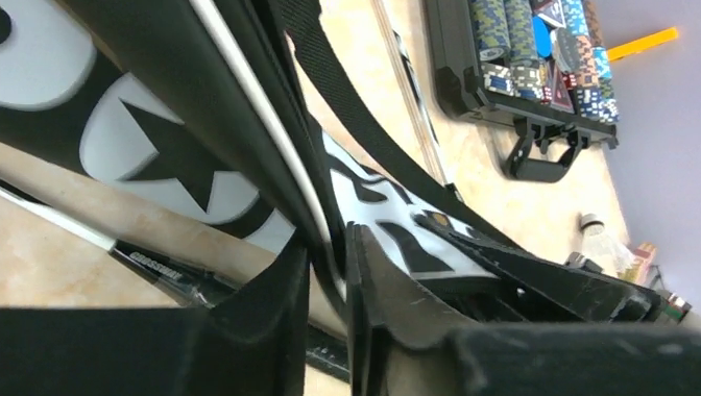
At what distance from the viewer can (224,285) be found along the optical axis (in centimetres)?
26.3

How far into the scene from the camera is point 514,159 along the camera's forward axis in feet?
1.621

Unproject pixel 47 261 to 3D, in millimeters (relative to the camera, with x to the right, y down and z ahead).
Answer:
(-150, 31, 217)

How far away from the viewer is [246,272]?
287 millimetres

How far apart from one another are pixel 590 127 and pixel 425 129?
268mm

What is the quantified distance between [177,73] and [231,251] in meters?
0.204

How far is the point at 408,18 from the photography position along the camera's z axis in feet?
1.468

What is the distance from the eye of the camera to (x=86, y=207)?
0.761ft

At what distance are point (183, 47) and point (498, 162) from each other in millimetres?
468

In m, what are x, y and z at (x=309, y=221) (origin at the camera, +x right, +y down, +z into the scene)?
(-0.011, 0.006, 0.123)

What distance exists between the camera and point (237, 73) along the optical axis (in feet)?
0.304

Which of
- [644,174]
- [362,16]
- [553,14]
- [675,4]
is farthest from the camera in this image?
[644,174]

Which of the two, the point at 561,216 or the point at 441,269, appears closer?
the point at 441,269

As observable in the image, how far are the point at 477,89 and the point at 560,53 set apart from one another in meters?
0.194

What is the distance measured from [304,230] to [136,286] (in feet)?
0.531

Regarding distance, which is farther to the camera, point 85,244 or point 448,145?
point 448,145

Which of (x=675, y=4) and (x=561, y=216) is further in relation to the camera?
(x=675, y=4)

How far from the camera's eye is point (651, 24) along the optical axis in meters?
0.697

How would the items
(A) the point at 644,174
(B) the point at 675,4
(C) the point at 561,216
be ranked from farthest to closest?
1. (A) the point at 644,174
2. (B) the point at 675,4
3. (C) the point at 561,216

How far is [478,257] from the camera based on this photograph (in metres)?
0.235

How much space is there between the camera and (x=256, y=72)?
0.311ft

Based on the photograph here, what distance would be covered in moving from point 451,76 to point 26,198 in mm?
356

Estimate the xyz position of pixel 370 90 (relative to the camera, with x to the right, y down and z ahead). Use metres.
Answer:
(0.017, -0.095, 0.392)
